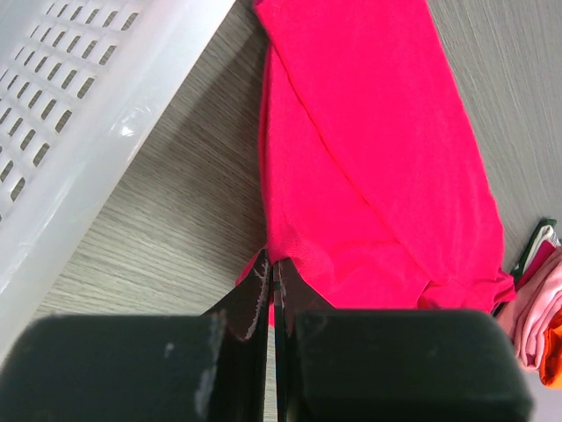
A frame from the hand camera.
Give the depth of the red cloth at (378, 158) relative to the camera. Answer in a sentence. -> In this image, the depth of the red cloth at (378, 158) is roughly 11.4 inches.
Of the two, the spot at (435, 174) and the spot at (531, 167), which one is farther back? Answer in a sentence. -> As for the spot at (435, 174) and the spot at (531, 167), the farther away is the spot at (531, 167).
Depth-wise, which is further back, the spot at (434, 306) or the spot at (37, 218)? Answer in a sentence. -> Comparing how far the spot at (434, 306) and the spot at (37, 218) are from the camera, the farther is the spot at (434, 306).
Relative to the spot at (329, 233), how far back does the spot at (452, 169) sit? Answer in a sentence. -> In this image, the spot at (452, 169) is behind the spot at (329, 233) by roughly 2.9 inches.
